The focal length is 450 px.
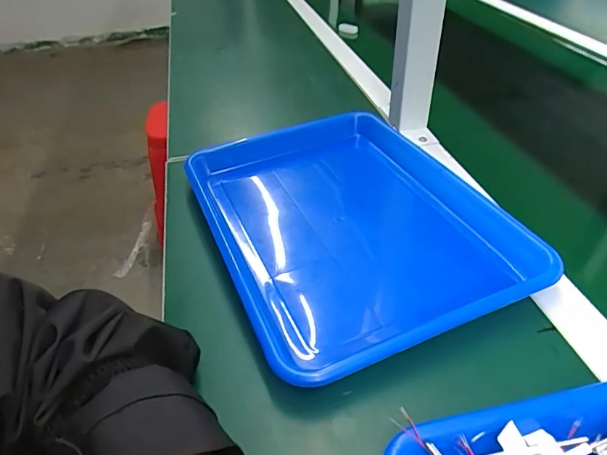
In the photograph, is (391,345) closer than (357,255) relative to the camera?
Yes

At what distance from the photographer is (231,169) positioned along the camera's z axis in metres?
0.532

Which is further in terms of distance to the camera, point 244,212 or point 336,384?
point 244,212

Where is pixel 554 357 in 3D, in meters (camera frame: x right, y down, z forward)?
(0.190, 0.098, 0.337)

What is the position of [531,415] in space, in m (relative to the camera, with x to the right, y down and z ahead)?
(0.137, 0.113, 0.267)

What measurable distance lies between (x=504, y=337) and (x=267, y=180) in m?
0.295

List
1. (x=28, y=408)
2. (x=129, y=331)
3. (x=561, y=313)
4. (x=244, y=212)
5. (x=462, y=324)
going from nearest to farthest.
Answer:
(x=28, y=408), (x=129, y=331), (x=462, y=324), (x=561, y=313), (x=244, y=212)

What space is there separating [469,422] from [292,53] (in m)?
0.722

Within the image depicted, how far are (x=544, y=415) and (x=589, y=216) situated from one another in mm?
771

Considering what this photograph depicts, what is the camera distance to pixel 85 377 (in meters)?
0.254

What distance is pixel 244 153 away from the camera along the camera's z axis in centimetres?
53.0

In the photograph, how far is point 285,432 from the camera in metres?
0.304

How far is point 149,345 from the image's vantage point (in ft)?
0.916

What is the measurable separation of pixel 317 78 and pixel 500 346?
0.549 meters

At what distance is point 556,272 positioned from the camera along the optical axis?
0.350 metres

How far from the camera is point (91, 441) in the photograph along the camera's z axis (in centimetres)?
19.2

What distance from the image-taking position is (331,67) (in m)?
0.760

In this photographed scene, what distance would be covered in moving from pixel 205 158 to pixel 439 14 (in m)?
0.314

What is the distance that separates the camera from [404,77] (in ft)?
1.839

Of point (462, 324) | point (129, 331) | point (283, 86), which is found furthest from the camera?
point (283, 86)

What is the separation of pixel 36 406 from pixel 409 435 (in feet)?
0.680

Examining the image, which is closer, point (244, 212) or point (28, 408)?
point (28, 408)

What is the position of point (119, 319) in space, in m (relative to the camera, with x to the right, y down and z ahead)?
(-0.120, 0.060, 0.289)
